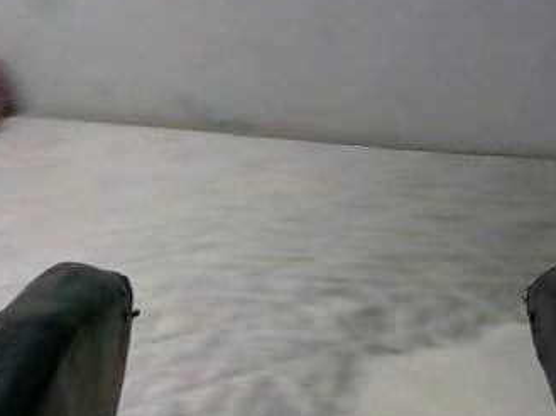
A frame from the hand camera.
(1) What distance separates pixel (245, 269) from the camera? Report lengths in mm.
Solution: Somewhere near 865mm.
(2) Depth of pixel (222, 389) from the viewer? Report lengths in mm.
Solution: Maybe 653mm.
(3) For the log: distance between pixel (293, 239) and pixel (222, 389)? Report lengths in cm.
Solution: Around 32.5cm.
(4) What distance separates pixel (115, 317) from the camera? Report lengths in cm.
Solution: 9.2cm, roughly.
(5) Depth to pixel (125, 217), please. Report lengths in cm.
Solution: Around 101.3cm.
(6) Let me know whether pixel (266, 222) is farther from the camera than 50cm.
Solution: Yes.
